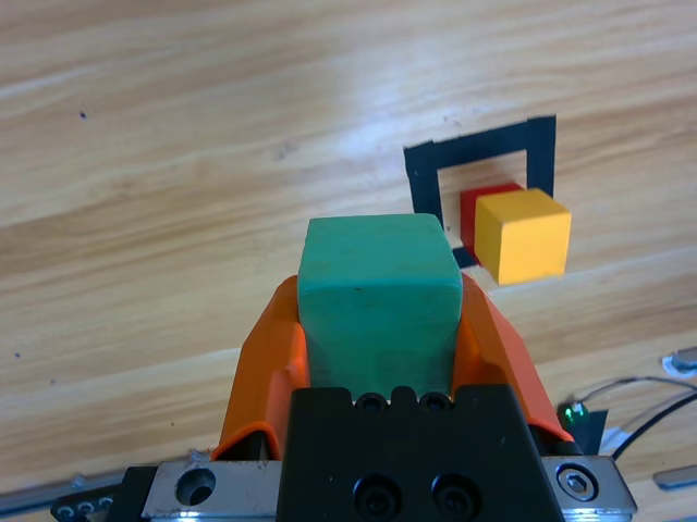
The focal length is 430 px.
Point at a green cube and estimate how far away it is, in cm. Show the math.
Location: (378, 295)
Edges: (299, 310), (462, 303)
Size in the image = sqrt((462 - 299)**2 + (310 - 303)**2) = 163 px
Real size ~ 4.1 cm
Depth = focal length * real size / size in the image = 430 * 4.1 / 163 = 10.8 cm
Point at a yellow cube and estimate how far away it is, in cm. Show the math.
Location: (525, 233)
Edges: (475, 237), (570, 237)
Size in the image = 570 - 475 = 95 px
Real size ~ 5.4 cm
Depth = focal length * real size / size in the image = 430 * 5.4 / 95 = 24.4 cm
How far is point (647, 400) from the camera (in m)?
0.426
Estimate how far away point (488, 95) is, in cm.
27.0
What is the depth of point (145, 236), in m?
0.297
